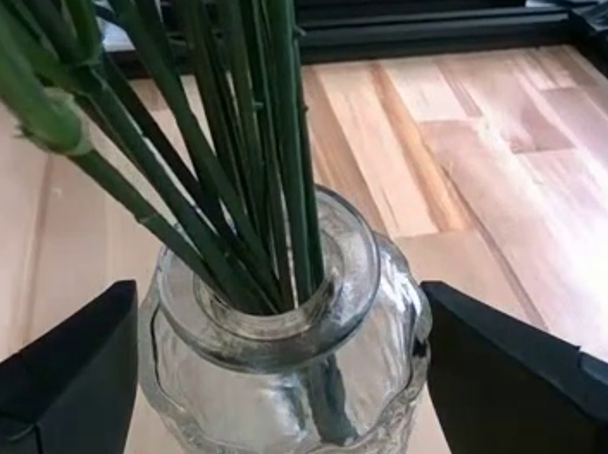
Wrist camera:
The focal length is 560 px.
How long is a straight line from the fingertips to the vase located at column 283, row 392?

That's about 2.1 cm.

